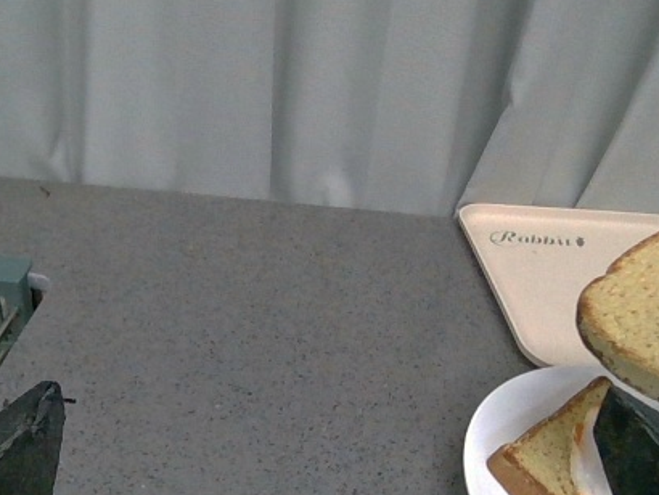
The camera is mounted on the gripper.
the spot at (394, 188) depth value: 70.3 centimeters
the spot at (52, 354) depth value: 45.2 centimeters
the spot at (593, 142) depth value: 69.2 centimeters
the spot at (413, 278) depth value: 60.9 centimeters
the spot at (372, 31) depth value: 61.9 centimeters
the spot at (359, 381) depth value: 46.9 centimeters
